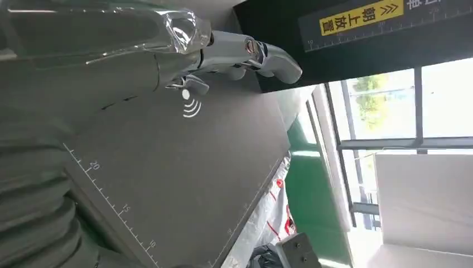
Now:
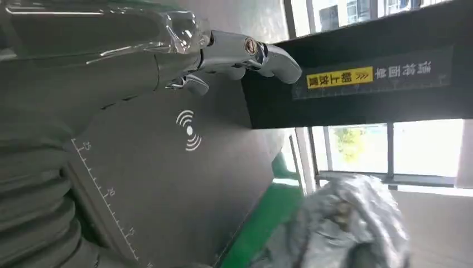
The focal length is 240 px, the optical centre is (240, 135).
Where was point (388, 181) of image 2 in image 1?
[417, 145]
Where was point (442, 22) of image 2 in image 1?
out of view
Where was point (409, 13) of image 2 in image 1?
out of view
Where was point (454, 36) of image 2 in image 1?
out of view
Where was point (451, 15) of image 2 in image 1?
out of view
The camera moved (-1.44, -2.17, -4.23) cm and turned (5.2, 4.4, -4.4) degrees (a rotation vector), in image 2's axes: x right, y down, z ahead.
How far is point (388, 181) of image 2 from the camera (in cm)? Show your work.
Same point in image 1: (417, 145)
Lens distortion: small
With the camera's turn undone = (417, 145) rotated by (-5.2, -4.4, 4.4) degrees = (390, 178)
Disparity in y = 178 - 181 = -3 px, too small to triangulate
Estimated depth ≈ 205.0 cm
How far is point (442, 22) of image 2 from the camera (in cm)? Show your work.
Same point in image 1: out of view, so can't triangulate
Estimated depth ≈ 27.4 cm
